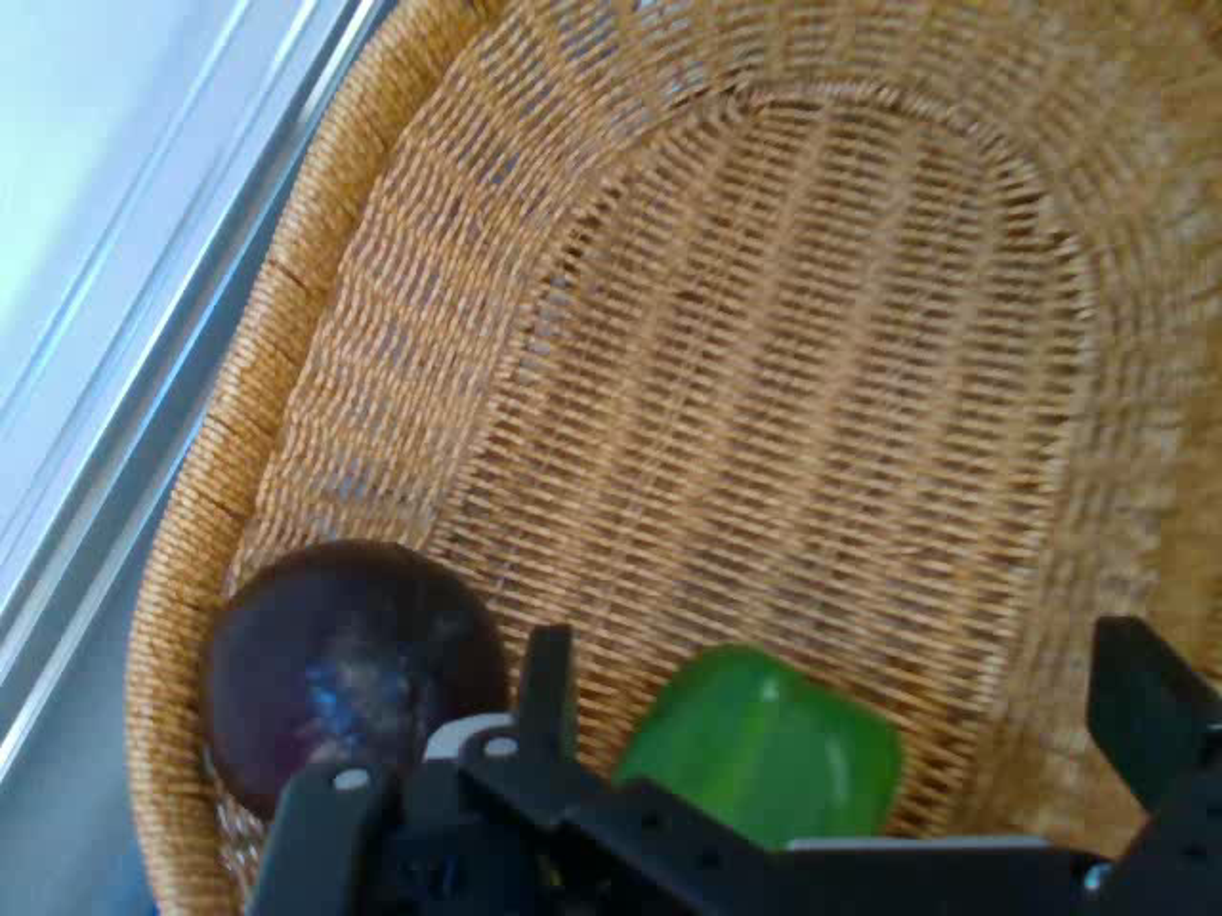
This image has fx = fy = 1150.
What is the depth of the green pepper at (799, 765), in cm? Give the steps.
True size ≈ 5.9 cm
Edges: (655, 701), (892, 806)
Size in pixels = √((892 - 655)² + (806 - 701)²) = 259 px
Distance from the camera = focal length × true size / size in pixels = 1150 × 5.9 / 259 = 26.2 cm
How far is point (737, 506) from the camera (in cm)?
33.9
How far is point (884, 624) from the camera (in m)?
0.321
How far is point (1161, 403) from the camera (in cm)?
30.4
